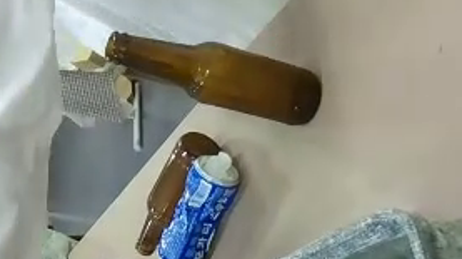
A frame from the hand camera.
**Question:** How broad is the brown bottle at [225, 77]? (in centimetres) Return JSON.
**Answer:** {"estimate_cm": 5.1}

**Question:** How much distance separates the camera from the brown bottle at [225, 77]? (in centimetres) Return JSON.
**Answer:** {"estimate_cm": 49.1}

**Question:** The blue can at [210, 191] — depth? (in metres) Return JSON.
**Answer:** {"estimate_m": 0.619}

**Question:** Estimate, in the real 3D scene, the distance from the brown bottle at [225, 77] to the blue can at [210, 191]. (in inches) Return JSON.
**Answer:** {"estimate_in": 6.2}

